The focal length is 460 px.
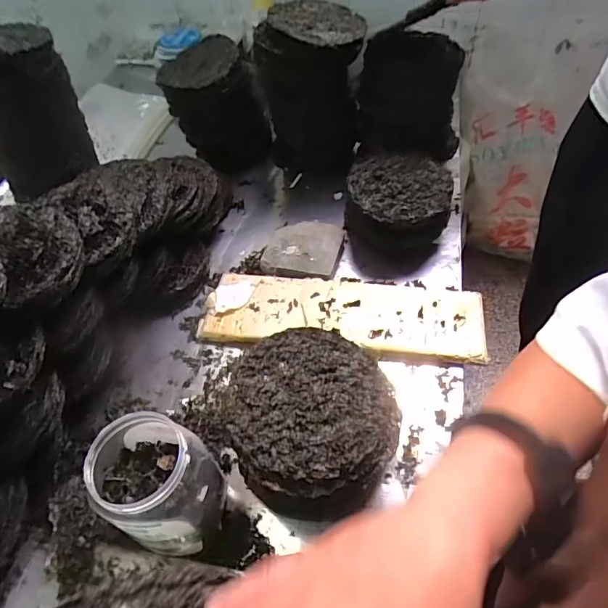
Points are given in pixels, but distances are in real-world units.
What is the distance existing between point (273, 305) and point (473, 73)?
819 mm

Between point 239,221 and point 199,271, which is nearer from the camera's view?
point 199,271

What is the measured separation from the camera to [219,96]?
0.962 metres

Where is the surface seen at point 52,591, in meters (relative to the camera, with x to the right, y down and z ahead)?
(-0.327, 0.375, 0.597)

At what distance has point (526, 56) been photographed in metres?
1.230

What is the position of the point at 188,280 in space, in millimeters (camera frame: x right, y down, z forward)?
(-225, -46, 893)

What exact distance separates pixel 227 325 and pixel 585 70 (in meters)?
1.320

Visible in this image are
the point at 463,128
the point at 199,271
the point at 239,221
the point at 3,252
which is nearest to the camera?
the point at 3,252

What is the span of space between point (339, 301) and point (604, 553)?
657mm

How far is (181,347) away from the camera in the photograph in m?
0.840

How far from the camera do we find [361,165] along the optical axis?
3.018ft

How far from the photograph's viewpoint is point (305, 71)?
2.851ft

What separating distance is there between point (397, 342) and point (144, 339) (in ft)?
1.507

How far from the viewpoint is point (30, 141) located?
908 mm

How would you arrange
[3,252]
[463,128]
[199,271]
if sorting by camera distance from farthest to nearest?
[463,128] → [199,271] → [3,252]

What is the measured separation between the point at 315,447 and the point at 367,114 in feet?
2.524

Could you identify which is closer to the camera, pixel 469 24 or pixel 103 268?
pixel 103 268

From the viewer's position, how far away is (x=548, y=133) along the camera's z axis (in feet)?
4.643

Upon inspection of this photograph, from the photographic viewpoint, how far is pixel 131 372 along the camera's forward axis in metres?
0.807

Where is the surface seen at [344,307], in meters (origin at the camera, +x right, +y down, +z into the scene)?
(0.075, 0.007, 0.852)

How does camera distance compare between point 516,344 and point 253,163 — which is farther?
point 516,344

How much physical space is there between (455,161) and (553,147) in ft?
1.967

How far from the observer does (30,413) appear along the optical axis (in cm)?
62.6
